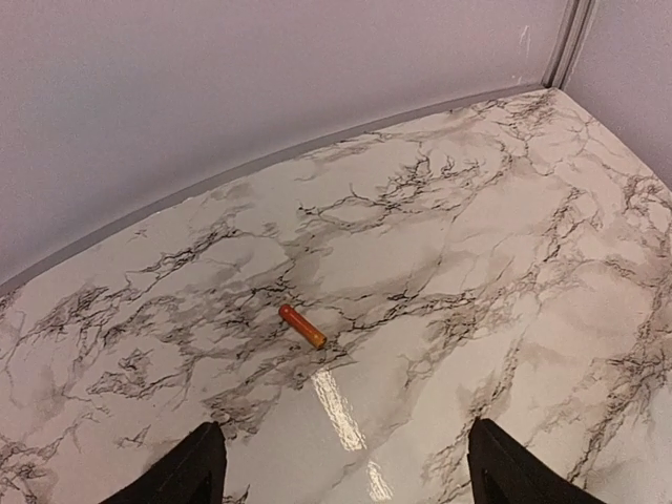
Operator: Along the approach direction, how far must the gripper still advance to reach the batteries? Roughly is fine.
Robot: 15 centimetres
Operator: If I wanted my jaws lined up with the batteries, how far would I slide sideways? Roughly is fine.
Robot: left 3 centimetres
